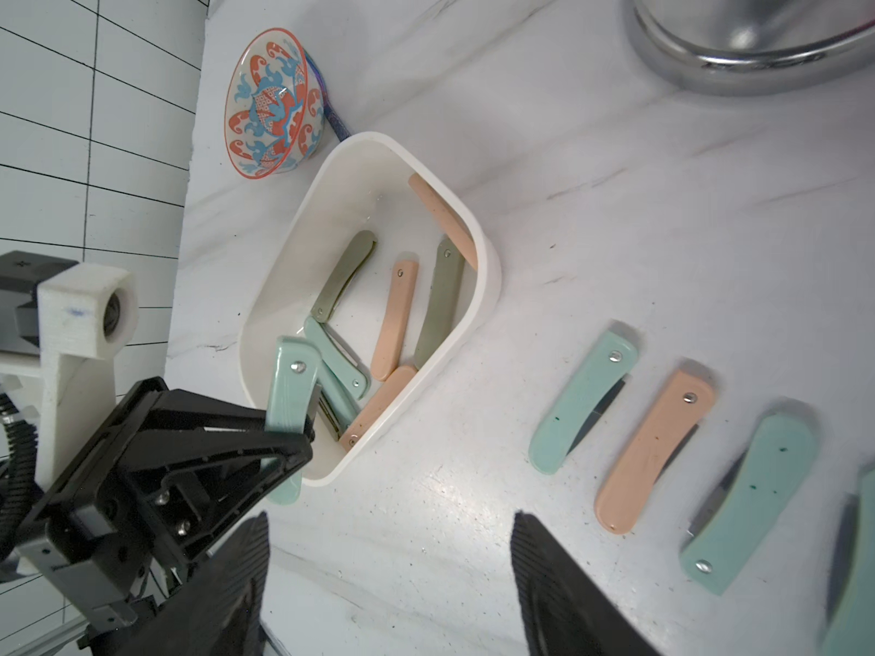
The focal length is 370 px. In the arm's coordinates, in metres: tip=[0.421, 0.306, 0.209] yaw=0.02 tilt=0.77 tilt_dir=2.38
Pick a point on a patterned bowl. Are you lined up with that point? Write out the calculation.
Patterned bowl: pixel (272, 104)
Going straight down, the gripper lands at: (544, 422)
Gap right in the image ≈ -0.255 m
Gap up in the image ≈ 0.281 m
Image right, in the arm's axes = (cos(yaw), sin(yaw)) = (cos(0.02), sin(0.02)) = (1.000, 0.020)
Image up, in the arm's axes = (-sin(yaw), cos(yaw)) = (-0.020, 1.000)
Move = gap right · image right + gap up · image up = -0.255 · (1.000, 0.020) + 0.281 · (-0.020, 1.000) = (-0.261, 0.276) m
New position = tip + move = (0.421, 0.306) + (-0.261, 0.276) = (0.160, 0.582) m
Length of the move = √((-0.261)² + 0.276²) = 0.380 m
Lined up (within 0.02 m)? 0.380 ≥ 0.02, so no
